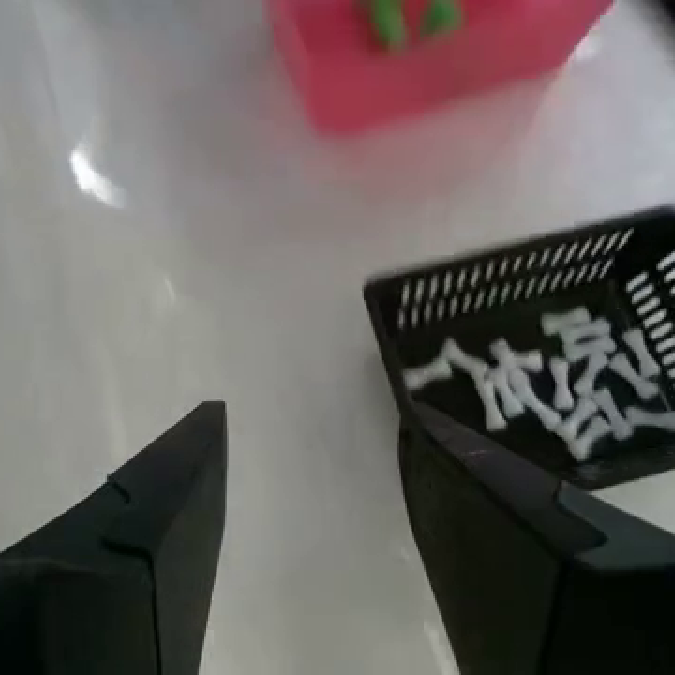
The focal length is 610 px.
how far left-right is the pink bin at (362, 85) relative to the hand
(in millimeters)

38 millimeters right.

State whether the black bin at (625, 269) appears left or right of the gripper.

Right.

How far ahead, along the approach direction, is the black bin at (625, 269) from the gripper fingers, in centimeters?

Approximately 20.4 centimeters.

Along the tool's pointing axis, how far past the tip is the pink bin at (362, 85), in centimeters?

Approximately 25.6 centimeters.

